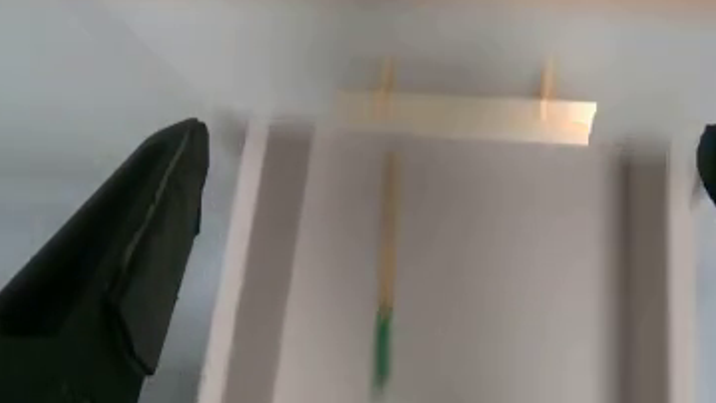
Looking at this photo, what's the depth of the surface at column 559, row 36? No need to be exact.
Around 35 centimetres.

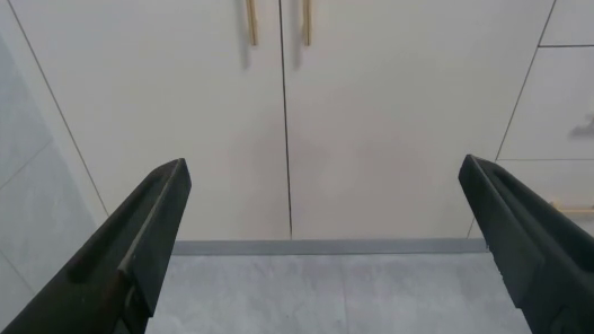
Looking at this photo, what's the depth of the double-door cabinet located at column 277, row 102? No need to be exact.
Around 66 centimetres.

